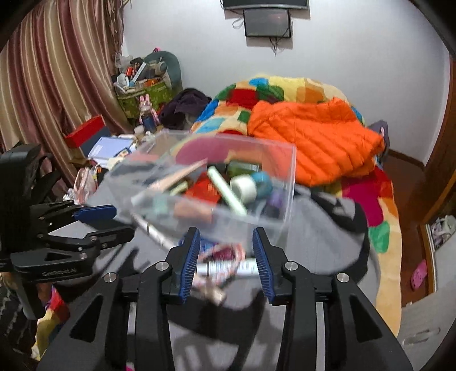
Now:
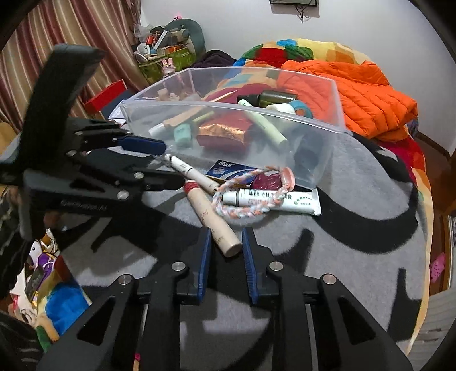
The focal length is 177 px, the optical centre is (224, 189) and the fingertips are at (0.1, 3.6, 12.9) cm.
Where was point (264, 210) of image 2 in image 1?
[222, 281]
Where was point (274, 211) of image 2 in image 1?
[231, 279]
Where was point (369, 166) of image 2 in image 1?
[322, 227]
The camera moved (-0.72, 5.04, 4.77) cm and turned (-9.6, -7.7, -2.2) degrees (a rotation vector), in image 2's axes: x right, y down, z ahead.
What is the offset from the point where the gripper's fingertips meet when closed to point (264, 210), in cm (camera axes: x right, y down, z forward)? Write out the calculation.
In image 1: (222, 281)
Lens distortion: too large to triangulate
Depth by eye ~ 13.3 cm
Right of the camera = (x - centre x) * depth / focal length = (264 - 224) * 13.3 / 177 = 3.0 cm
Down from the camera = (y - centre y) * depth / focal length = (210 - 189) * 13.3 / 177 = 1.6 cm
Offset = (right, down, depth) - fingertips = (3.0, 1.6, 13.3) - (0.1, 3.6, 12.9) = (2.9, -2.0, 0.4) cm
Would the fingertips close on that exact spot? no
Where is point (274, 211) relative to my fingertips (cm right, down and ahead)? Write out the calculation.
In image 1: (231, 279)
Lens distortion: too large to triangulate
Depth by eye ~ 14.6 cm
Right of the camera ~ 4.3 cm
Down from the camera ~ 1.9 cm
Offset = (right, down, depth) - fingertips = (4.3, 1.9, 14.6) - (0.1, 3.6, 12.9) = (4.2, -1.7, 1.7) cm
Would the fingertips close on that exact spot? no
